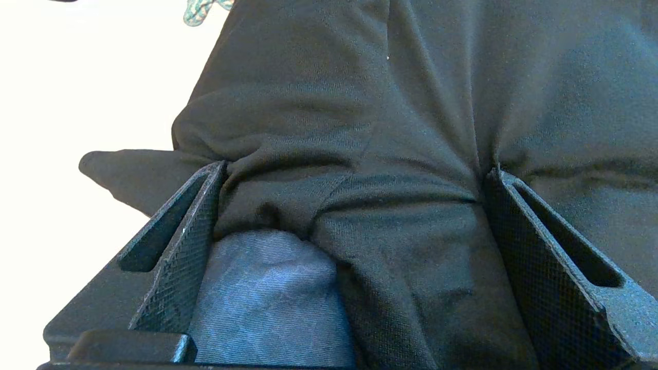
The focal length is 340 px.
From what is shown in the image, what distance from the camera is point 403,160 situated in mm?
95

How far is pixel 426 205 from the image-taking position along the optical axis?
0.09m

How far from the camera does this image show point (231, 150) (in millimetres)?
100
